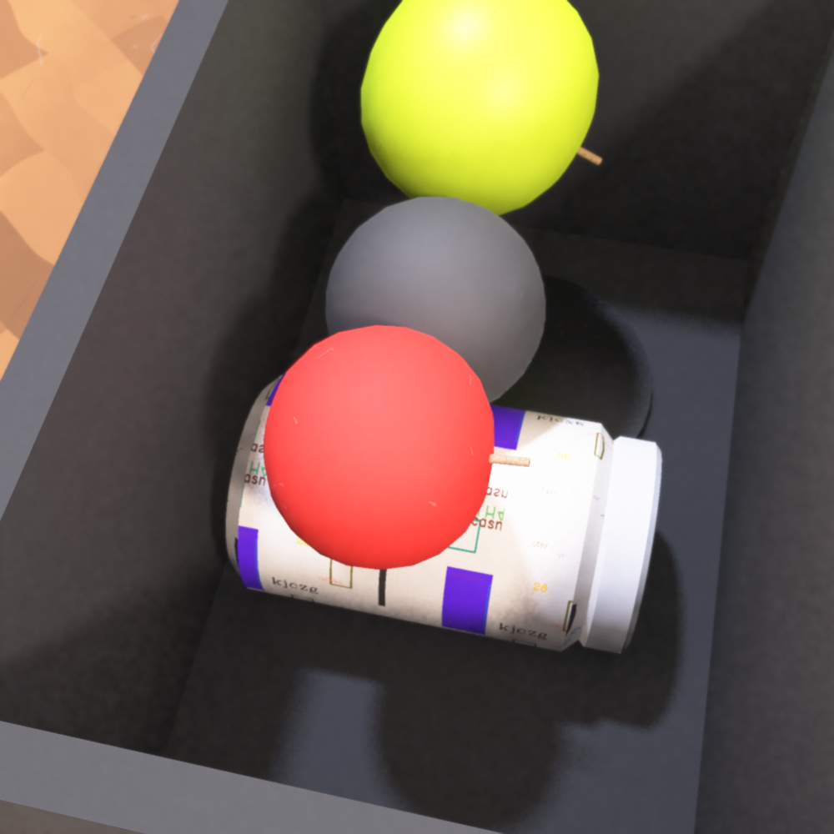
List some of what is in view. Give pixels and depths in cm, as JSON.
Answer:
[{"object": "ball", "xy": [444, 284], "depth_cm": 31.0}]

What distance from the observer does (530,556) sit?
33.4 cm

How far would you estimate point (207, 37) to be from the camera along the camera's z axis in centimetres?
30.3

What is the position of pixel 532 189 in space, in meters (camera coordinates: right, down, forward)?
(0.035, -0.070, 0.347)

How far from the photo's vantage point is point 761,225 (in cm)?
44.6

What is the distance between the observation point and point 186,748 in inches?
14.75

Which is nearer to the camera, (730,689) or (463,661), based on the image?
(730,689)

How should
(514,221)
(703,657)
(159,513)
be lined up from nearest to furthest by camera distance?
(159,513), (703,657), (514,221)

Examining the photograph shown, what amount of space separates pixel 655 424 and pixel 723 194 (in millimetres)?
94

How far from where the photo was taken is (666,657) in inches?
15.20

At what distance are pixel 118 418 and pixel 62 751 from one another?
9.9 centimetres

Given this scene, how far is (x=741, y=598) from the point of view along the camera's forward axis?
0.347 meters

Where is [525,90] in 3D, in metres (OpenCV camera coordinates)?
(0.031, -0.093, 0.322)

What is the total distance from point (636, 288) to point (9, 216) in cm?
27.4

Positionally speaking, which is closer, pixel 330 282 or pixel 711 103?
pixel 330 282

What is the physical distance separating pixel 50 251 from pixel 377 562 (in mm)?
275

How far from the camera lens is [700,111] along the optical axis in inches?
15.95

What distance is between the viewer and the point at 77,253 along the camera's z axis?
0.878 feet
